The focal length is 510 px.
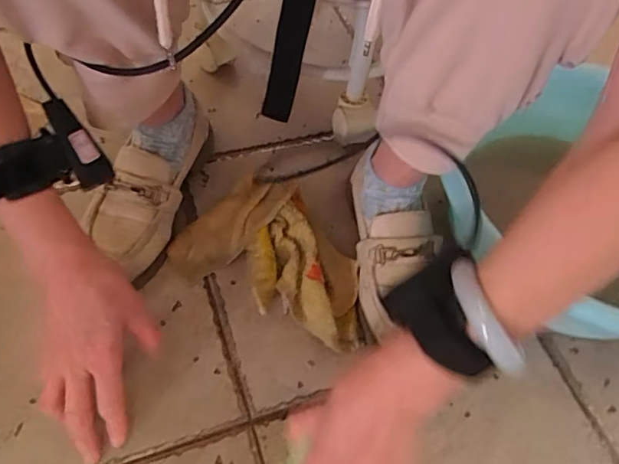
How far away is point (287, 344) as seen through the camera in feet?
1.600

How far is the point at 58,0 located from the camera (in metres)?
0.295

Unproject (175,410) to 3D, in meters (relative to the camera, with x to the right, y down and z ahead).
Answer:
(-0.118, 0.157, 0.445)

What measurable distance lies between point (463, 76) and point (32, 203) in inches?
11.69

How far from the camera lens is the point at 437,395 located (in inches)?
12.62

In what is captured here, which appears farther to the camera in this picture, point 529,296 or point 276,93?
point 276,93

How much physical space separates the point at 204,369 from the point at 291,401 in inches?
3.34

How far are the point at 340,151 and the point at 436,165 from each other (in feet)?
0.842

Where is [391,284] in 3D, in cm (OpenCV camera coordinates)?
(7.7, 4.9, 48.1)

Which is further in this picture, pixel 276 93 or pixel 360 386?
pixel 276 93

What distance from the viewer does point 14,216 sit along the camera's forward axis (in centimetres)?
34.9

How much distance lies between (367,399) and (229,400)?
17.0 centimetres

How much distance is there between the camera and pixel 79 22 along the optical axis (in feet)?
1.043

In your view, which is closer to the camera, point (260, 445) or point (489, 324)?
point (489, 324)

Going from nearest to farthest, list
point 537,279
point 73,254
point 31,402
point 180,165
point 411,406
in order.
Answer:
point 537,279
point 411,406
point 73,254
point 31,402
point 180,165

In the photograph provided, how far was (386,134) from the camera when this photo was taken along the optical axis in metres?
0.381

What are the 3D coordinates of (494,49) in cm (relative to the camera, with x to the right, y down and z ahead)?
(9.4, -9.3, 26.3)

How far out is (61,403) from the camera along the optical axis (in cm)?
38.8

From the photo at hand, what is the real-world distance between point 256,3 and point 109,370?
1.878ft

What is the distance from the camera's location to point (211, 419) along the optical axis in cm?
44.6

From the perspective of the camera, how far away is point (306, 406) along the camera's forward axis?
1.505 feet

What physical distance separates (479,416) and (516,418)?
0.116 ft

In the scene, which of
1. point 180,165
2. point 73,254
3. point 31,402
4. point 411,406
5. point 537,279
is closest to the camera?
point 537,279
